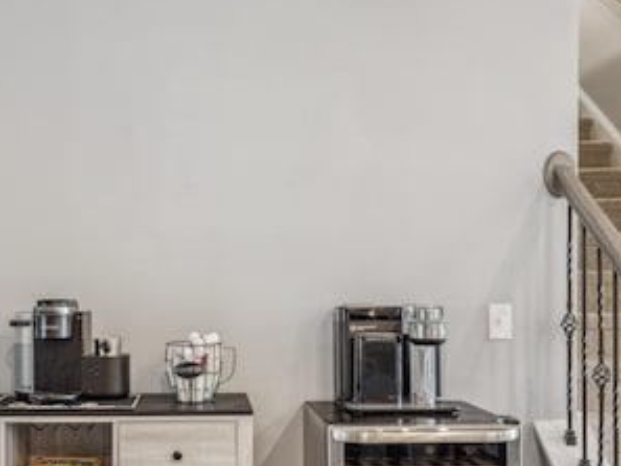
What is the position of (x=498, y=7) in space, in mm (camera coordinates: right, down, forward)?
(659, -798, 3246)

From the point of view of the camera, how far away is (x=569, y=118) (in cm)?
326

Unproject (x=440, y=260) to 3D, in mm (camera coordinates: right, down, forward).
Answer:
(455, 100, 3165)

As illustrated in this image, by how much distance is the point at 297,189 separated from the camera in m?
3.12

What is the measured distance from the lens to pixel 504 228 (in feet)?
10.5

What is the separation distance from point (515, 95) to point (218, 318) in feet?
4.35

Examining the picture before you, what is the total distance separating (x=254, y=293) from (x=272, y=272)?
0.10 meters

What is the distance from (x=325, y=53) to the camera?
3160 millimetres

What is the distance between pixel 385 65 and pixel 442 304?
0.87 metres

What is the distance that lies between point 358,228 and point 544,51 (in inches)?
36.1

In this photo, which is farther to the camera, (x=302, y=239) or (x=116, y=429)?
(x=302, y=239)

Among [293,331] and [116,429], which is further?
[293,331]

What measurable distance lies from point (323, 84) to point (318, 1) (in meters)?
0.30

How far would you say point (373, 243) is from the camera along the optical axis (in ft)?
10.3

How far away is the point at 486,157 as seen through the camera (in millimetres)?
3212

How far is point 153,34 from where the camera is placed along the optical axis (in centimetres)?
310

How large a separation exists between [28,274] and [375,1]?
1.57 meters

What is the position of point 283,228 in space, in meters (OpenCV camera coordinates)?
(-0.10, -0.01, 3.10)

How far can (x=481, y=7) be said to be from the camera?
324 cm

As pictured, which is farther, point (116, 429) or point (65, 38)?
point (65, 38)

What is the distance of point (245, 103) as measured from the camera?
10.2 feet
